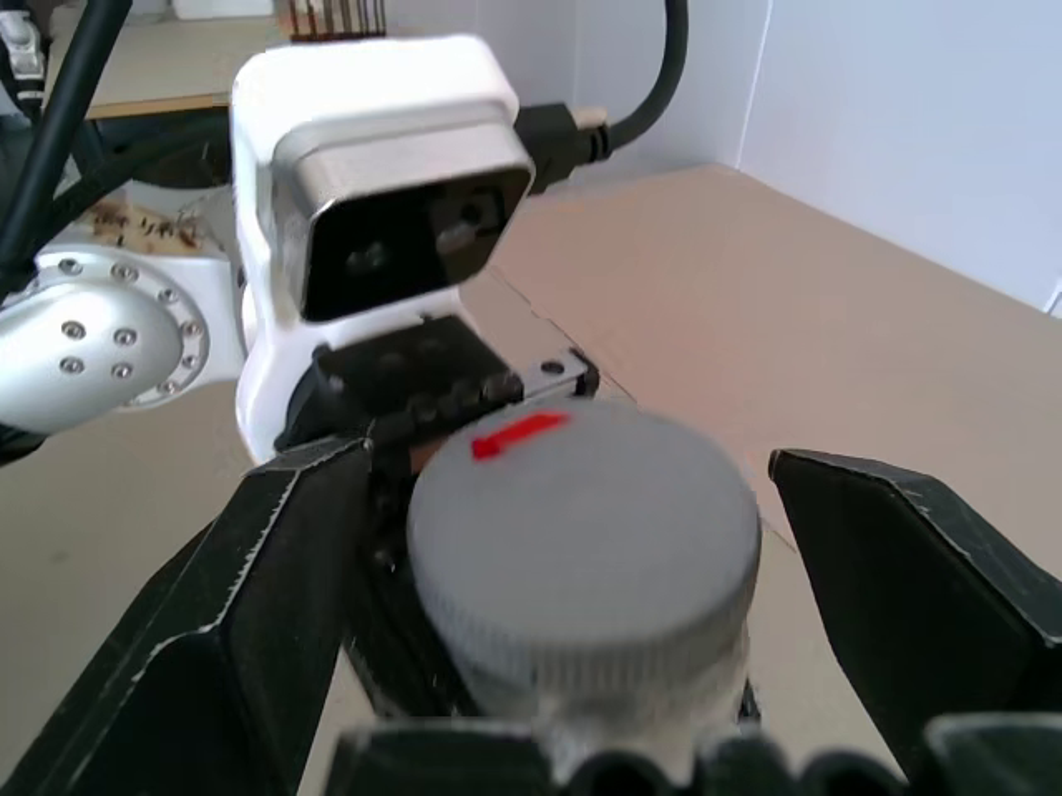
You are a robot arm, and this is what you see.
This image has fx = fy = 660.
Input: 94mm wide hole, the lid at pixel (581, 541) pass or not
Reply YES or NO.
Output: YES
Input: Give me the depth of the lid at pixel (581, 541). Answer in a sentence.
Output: It's 85mm away.
